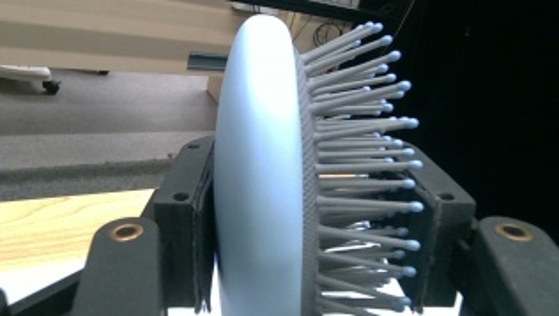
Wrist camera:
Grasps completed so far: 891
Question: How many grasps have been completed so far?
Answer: So far, 891 grasps have been completed.

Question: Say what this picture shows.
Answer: A pale blue hairbrush with grey bristles is held between the black jaws of a gripper.

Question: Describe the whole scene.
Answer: A light blue hairbrush stands upright between two black gripper jaws, with its grey bristles pointing to the right. Behind it are a light wooden surface and a grey floor, with a beige panel at the top left. The right side of the background is very dark.

Question: Looking at this photo, is the point at [170, 249] farther from the camera than the point at [82, 127]?
Answer: No.

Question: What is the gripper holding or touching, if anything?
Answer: a pale blue hairbrush

Question: Which is more close to camera, the point at [404, 78] or the point at [241, 285]?
Answer: The point at [241, 285].

